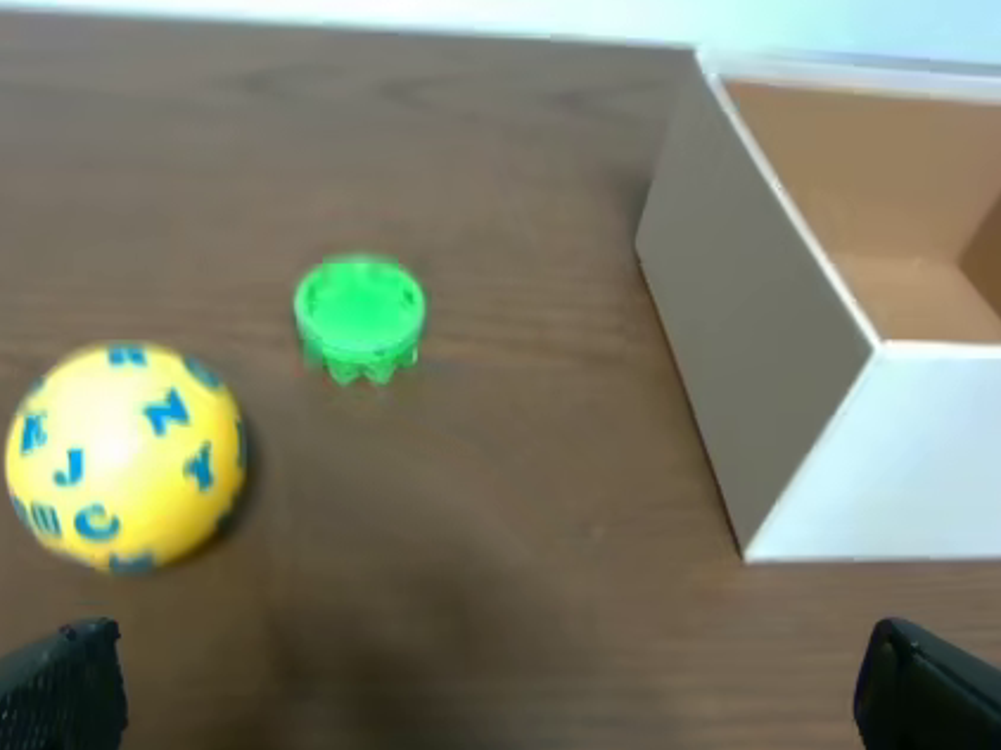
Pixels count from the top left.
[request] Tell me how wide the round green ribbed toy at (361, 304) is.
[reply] 4.9 centimeters
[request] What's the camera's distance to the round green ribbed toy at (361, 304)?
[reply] 30.8 centimeters
